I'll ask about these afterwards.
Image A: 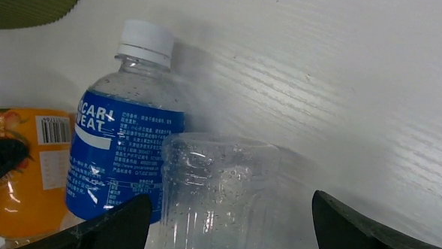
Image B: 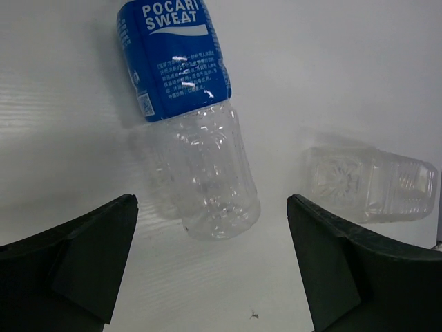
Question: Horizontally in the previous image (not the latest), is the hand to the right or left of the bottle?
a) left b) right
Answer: b

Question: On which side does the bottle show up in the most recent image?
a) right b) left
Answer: a

